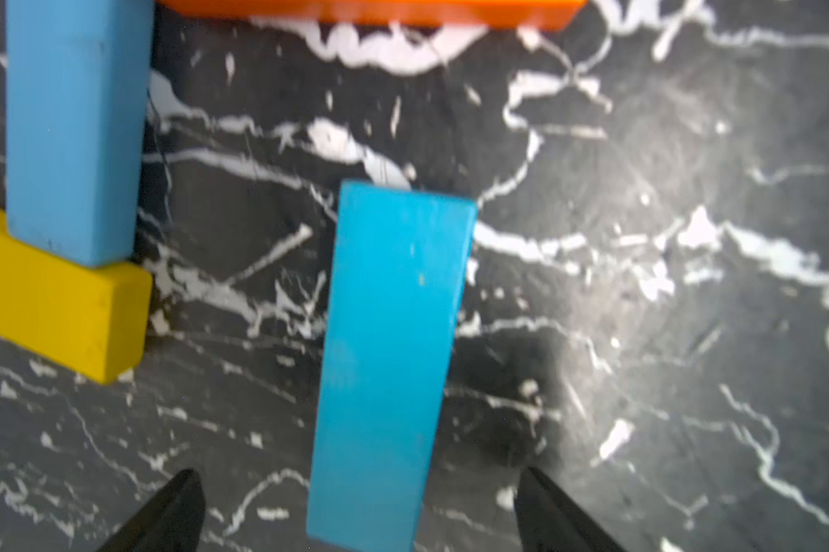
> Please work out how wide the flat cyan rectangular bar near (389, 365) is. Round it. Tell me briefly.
Around 3 centimeters, I'd say.
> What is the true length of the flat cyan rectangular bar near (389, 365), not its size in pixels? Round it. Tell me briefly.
9 centimeters or so.
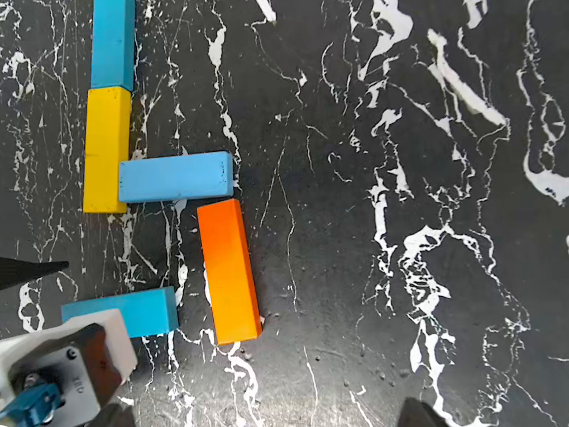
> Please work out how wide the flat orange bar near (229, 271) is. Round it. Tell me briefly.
Around 3 centimeters, I'd say.
